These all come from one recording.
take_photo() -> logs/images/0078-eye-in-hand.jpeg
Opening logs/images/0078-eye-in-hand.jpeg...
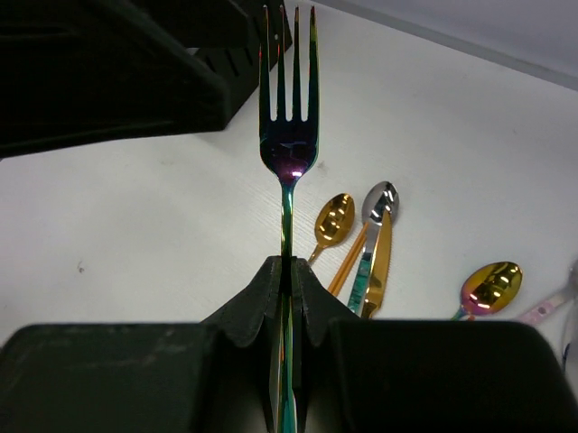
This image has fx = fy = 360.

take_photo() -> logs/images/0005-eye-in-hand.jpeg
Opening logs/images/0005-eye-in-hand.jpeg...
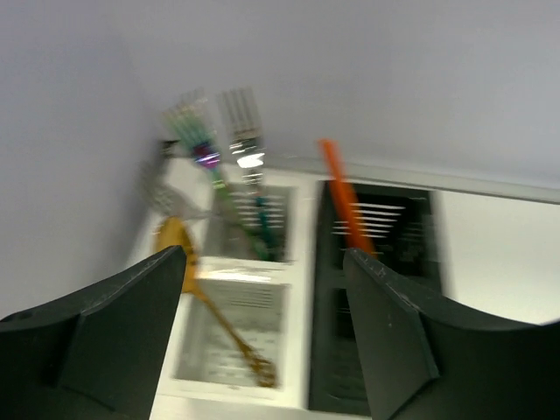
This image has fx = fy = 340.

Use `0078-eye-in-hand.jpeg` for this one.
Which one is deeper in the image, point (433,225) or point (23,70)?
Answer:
I'd go with point (433,225).
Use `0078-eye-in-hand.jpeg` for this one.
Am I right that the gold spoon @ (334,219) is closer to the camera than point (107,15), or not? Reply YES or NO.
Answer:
NO
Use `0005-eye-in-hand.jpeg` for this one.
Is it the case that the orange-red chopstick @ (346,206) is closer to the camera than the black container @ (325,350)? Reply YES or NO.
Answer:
NO
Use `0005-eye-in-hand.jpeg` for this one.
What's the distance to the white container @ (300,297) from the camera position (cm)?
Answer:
That's 26.1 centimetres.
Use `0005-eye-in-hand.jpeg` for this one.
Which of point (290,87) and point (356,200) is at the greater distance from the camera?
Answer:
Point (290,87) is the farther one.
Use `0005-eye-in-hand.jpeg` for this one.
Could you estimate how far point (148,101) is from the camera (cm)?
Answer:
Estimated at 45.3 centimetres.
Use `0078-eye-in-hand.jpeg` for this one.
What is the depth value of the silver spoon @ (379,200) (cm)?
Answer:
I'd estimate 41.2 centimetres.
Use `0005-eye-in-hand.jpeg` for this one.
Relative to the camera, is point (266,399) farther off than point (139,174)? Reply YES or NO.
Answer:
NO
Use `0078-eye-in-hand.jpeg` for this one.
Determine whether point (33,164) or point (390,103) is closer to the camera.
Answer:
Point (390,103) is closer.
